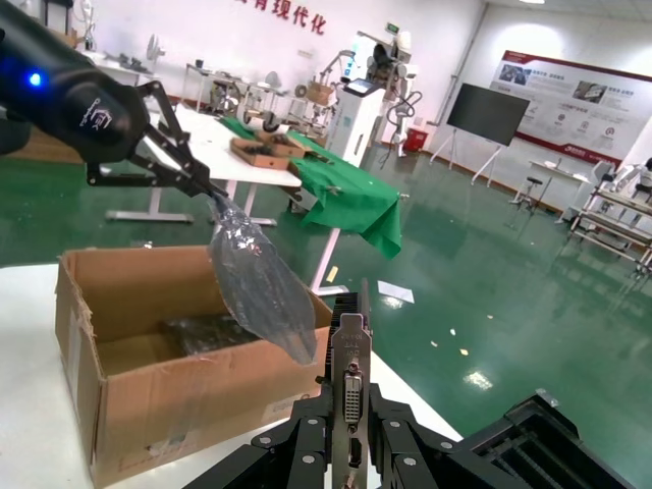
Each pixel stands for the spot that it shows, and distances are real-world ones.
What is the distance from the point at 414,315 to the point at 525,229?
14.313 feet

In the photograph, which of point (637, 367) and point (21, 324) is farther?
point (637, 367)

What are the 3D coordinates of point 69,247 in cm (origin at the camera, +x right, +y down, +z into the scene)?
(-135.1, 0.0, 206.7)

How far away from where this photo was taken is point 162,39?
582.7 cm

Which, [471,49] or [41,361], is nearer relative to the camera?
[41,361]

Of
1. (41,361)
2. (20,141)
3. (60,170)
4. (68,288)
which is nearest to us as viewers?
(68,288)

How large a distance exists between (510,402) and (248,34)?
6538 mm

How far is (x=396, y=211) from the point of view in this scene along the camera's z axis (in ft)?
7.08

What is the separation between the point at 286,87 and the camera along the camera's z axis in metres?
7.24

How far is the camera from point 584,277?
469.5cm

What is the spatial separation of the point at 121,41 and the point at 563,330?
6.43 meters

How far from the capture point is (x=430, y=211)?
206.58 inches

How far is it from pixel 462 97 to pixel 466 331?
682.1 cm

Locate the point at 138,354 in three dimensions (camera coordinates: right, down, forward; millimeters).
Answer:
(-298, 168, 623)

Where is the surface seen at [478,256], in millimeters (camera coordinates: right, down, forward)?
(1547, 94, 4108)

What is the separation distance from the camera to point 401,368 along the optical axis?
2.00 metres

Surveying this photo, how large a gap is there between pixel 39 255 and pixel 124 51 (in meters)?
4.90

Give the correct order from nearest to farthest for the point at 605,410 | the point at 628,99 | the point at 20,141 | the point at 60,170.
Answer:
the point at 20,141 → the point at 605,410 → the point at 60,170 → the point at 628,99

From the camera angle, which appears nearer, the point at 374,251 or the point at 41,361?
the point at 41,361

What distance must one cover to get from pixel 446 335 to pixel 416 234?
181.3cm

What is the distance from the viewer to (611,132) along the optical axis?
641.0 cm

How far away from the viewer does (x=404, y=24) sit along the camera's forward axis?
7.81 m

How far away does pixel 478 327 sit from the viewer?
2.65 m
